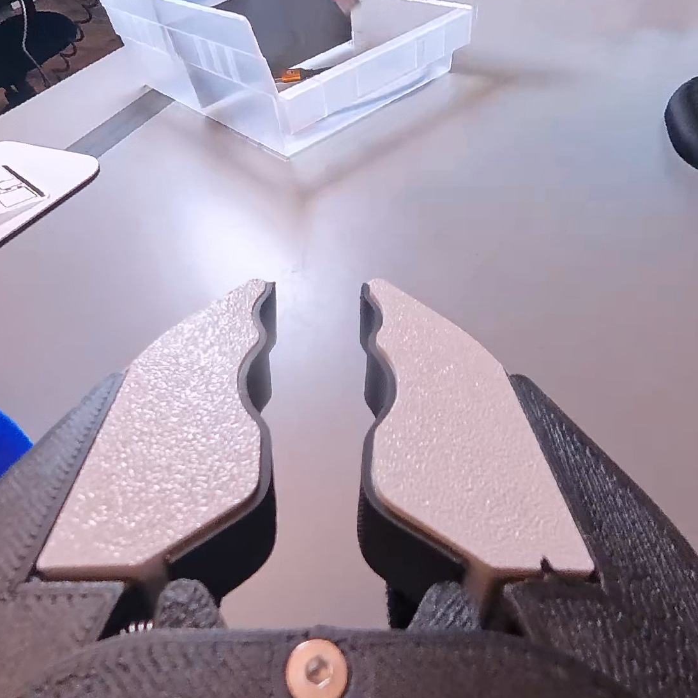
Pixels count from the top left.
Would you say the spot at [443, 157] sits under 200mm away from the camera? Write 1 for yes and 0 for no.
0
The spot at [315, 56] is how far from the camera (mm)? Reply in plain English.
The camera is separated from the spot at [315, 56] by 504mm.
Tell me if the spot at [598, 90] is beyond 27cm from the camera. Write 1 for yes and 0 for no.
1
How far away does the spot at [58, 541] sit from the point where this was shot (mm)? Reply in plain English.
Measured from the camera, the spot at [58, 541] is 65mm away.
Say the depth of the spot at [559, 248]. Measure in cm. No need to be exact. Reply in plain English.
The range from the camera to the spot at [559, 248] is 29cm.
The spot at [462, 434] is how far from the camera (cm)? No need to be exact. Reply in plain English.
The spot at [462, 434] lies at roughly 8cm from the camera.
